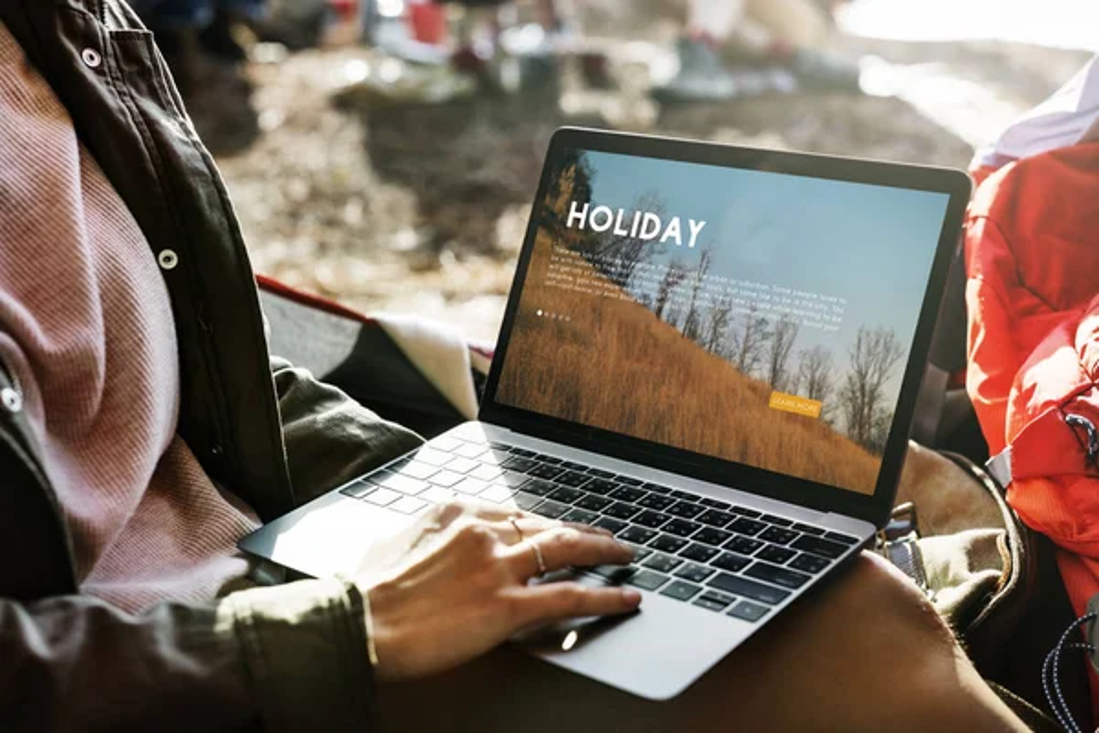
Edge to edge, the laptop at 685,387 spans 0.239 m.
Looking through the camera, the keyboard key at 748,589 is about 0.759 m away.
